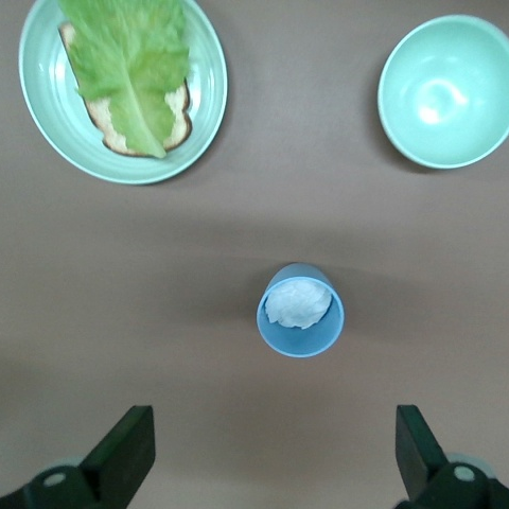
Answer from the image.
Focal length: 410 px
> Relative to the pale green bowl near column 451, row 94, is steering to the right a move away from or toward it?
(1) away from
(2) toward
2
> If someone blew on the green plate near column 55, row 103 from the side facing the middle of the photo, which way would it drift in the image, left or right?
(1) left
(2) right
1
